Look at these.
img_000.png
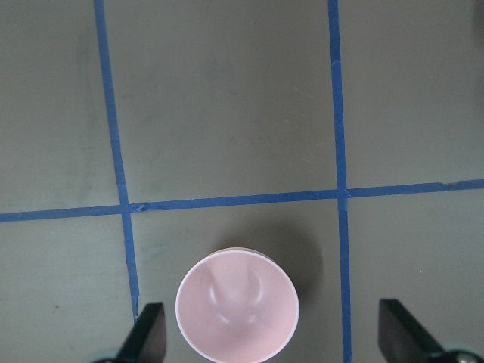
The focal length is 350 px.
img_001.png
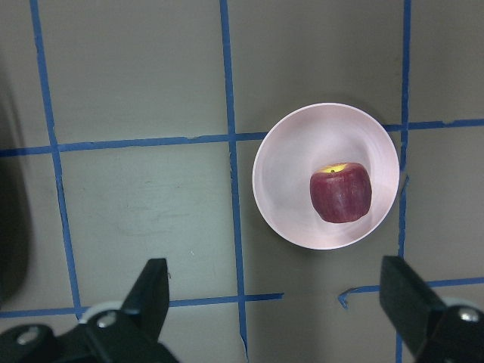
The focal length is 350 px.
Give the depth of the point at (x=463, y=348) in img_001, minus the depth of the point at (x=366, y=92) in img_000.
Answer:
-27.9 centimeters
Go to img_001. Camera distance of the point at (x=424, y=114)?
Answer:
48.5 centimeters
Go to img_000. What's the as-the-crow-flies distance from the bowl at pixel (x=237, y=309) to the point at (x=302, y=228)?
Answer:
11.6 centimeters
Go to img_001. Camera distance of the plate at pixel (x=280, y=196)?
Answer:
49.0 centimeters
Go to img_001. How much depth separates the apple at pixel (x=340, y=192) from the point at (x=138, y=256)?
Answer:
8.4 centimeters
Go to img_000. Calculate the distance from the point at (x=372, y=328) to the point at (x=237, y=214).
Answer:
20.1 centimeters
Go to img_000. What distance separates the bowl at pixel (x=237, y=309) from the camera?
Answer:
39.0 centimeters
